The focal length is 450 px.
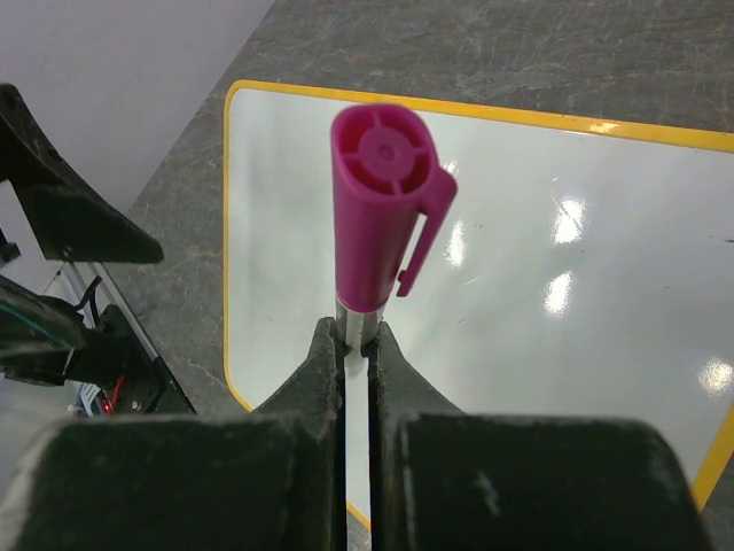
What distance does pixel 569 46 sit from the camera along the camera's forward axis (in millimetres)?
399

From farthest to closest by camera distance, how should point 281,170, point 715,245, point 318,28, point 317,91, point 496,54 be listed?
point 318,28, point 496,54, point 281,170, point 317,91, point 715,245

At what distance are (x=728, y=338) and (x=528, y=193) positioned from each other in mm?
90

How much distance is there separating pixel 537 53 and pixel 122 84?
24.34 inches

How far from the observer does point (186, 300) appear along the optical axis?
1.825 ft

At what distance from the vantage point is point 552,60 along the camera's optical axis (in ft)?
1.32

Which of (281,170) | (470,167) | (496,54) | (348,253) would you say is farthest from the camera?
(496,54)

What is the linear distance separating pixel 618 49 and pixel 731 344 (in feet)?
1.04

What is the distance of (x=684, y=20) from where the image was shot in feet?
1.16

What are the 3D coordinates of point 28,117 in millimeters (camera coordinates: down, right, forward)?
(-89, -188, 248)

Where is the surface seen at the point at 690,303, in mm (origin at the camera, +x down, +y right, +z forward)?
(10, 120, 164)

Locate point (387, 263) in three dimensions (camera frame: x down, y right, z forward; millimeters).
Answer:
(-2, 4, 72)

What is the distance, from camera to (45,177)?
24.7 centimetres

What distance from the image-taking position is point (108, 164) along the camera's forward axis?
738mm

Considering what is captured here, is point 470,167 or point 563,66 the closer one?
point 470,167

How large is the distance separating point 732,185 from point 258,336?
319 millimetres

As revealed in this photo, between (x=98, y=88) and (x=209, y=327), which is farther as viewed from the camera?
(x=98, y=88)

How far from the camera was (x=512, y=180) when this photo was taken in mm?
197

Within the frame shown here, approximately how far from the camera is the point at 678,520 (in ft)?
0.10

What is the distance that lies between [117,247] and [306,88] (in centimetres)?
14.8

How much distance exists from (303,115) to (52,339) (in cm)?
17.8

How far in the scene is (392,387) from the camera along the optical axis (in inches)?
3.54

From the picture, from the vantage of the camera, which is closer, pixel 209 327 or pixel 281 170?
pixel 281 170
